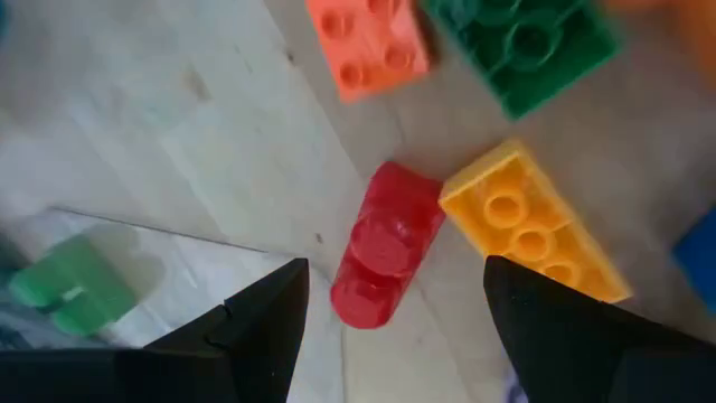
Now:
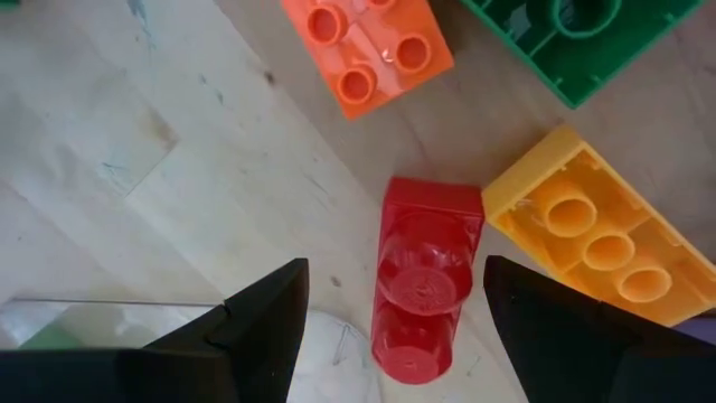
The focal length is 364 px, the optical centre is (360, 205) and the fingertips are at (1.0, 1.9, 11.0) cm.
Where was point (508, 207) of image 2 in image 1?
[455, 194]
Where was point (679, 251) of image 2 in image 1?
[589, 254]
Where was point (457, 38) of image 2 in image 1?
[438, 51]
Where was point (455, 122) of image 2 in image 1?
[430, 119]
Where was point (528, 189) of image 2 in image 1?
[473, 182]
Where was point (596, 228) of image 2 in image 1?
[525, 224]
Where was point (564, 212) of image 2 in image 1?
[502, 206]
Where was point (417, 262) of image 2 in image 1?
[384, 232]
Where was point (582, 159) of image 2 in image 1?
[517, 165]
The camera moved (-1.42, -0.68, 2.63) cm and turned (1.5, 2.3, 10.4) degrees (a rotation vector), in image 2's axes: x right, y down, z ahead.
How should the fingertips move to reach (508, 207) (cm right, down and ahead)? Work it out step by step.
Match in image 1: (455, 194)
Lens distortion: small
Corrected for the turn = (455, 194) rotated by (-1.5, -2.3, -10.4) degrees = (437, 188)
Shift in x = 437 - 508 = -71 px
Pixels from centre = 437 - 360 = 77 px
Depth = (focal length * move right - pixels from centre * move ahead) / shift = (364 * (-1.42) - 77 * 2.63) / (-71) = (-516.88 - 202.51) / (-71) = -719.39 / (-71) = 10.1 cm
Right of the camera = (x - centre x) * depth / focal length = (508 - 360) * 10.1 / 364 = 4.1 cm
Down from the camera = (y - centre y) * depth / focal length = (207 - 205) * 10.1 / 364 = 0.1 cm
Offset = (right, down, depth) - fingertips = (4.1, 0.1, 10.1) - (1.0, 1.9, 11.0) = (3.1, -1.8, -0.9) cm
Between the fingers? no
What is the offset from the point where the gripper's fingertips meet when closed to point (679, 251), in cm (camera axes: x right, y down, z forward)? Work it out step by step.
Match in image 1: (589, 254)
Lens distortion: small
Corrected for the turn = (589, 254) rotated by (-1.5, -2.3, -10.4) degrees = (575, 222)
Shift in x = 575 - 679 = -104 px
Pixels from centre = 575 - 360 = 215 px
Depth = (focal length * move right - pixels from centre * move ahead) / shift = (364 * (-1.42) - 215 * 2.63) / (-104) = (-516.88 - 565.45) / (-104) = -1082.33 / (-104) = 10.4 cm
Right of the camera: about 9.3 cm
Down from the camera: about 1.3 cm
Offset = (right, down, depth) - fingertips = (9.3, 1.3, 10.4) - (1.0, 1.9, 11.0) = (8.3, -0.6, -0.6) cm
Between the fingers? no
